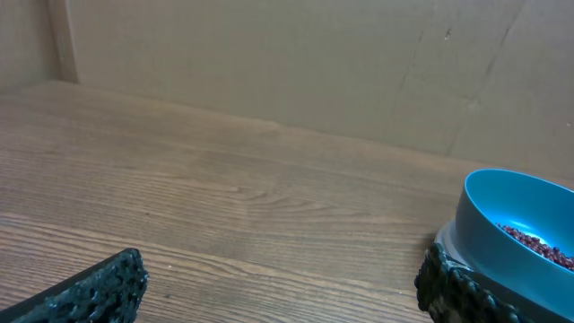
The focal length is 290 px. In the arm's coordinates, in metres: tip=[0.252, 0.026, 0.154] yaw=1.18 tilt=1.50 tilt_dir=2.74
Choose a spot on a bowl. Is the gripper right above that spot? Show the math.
Bowl: pixel (508, 197)
Spot straight below the gripper: below the image
Error right in the image: about 0.291 m
Error up in the image: about 0.220 m
Image right, in the arm's axes = (cos(yaw), sin(yaw)) = (cos(1.18), sin(1.18)) = (0.381, 0.925)
Image up, in the arm's axes = (-sin(yaw), cos(yaw)) = (-0.925, 0.381)
Move = error right * image right + error up * image up = 0.291 * (0.381, 0.925) + 0.220 * (-0.925, 0.381) = (-0.093, 0.353) m
New position = tip + move = (0.252, 0.026) + (-0.093, 0.353) = (0.159, 0.379) m
Length of the move = sqrt((-0.093)^2 + 0.353^2) = 0.365 m
Lined up (within 0.02 m)? 0.365 >= 0.02, so no
